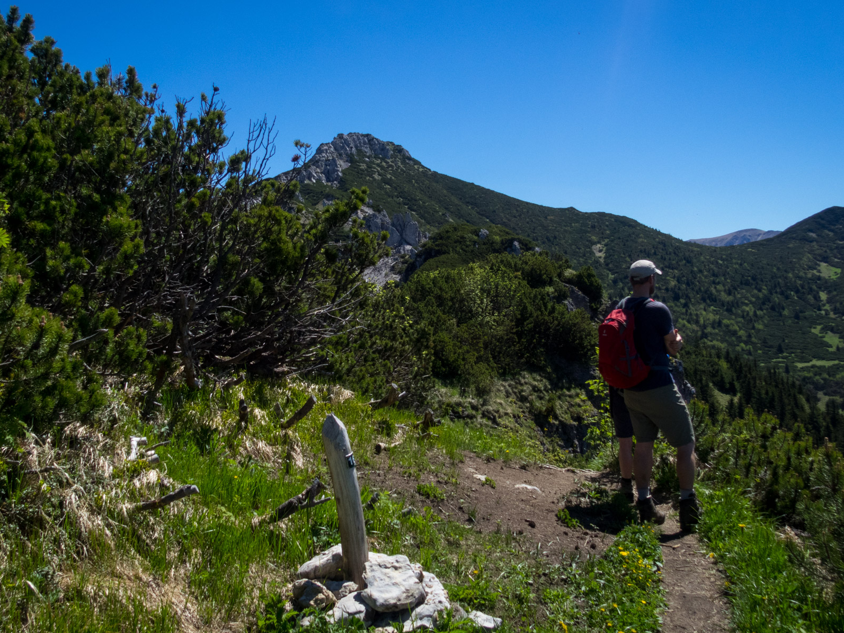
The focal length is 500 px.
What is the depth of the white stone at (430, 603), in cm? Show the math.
Edges: (428, 571), (405, 632)
True span: about 33.6 cm
Span in pixels = sqrt((428 - 405)^2 + (632 - 571)^2) = 65 px
Depth = focal length * true span / span in pixels = 500 * 33.6 / 65 = 258.5 cm
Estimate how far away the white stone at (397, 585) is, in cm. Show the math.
Edges: (361, 592), (425, 592)
True span: about 33.0 cm
Span in pixels = 425 - 361 = 64 px
Depth = focal length * true span / span in pixels = 500 * 33.0 / 64 = 257.8 cm
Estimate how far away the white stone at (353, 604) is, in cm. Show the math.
Edges: (325, 614), (374, 613)
True span: about 24.2 cm
Span in pixels = sqrt((374 - 325)^2 + (614 - 613)^2) = 49 px
Depth = focal length * true span / span in pixels = 500 * 24.2 / 49 = 246.9 cm
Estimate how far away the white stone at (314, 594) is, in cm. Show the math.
Edges: (293, 596), (334, 596)
True span: about 21.6 cm
Span in pixels = 334 - 293 = 41 px
Depth = focal length * true span / span in pixels = 500 * 21.6 / 41 = 263.4 cm
